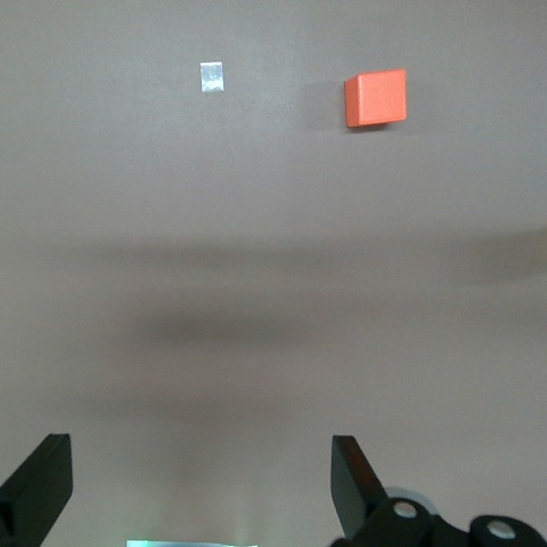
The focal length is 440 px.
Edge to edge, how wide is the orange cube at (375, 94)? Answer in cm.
Around 6.2 cm across.
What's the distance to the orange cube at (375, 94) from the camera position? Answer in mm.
The camera is 446 mm from the orange cube at (375, 94).
